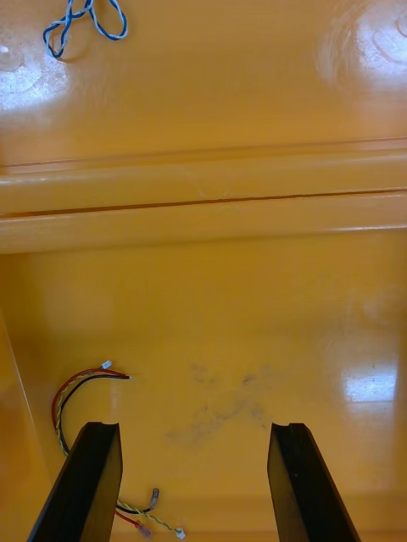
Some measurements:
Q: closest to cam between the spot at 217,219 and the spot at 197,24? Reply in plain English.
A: The spot at 217,219.
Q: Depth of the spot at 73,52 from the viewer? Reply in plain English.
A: It's 0.169m away.
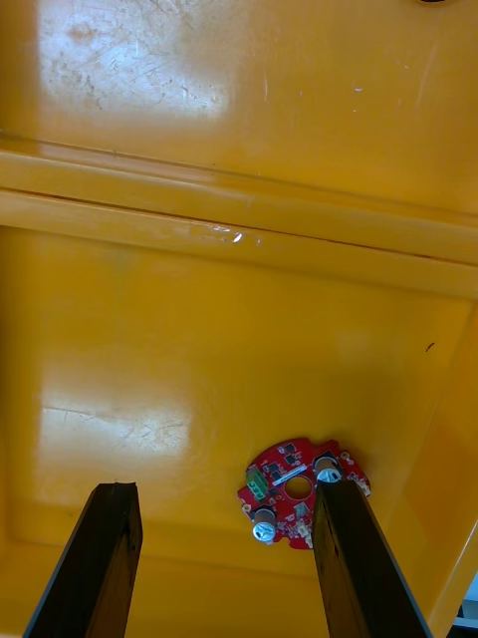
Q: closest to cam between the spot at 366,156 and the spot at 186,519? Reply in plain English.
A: The spot at 366,156.
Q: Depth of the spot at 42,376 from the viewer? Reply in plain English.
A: It's 0.267m away.
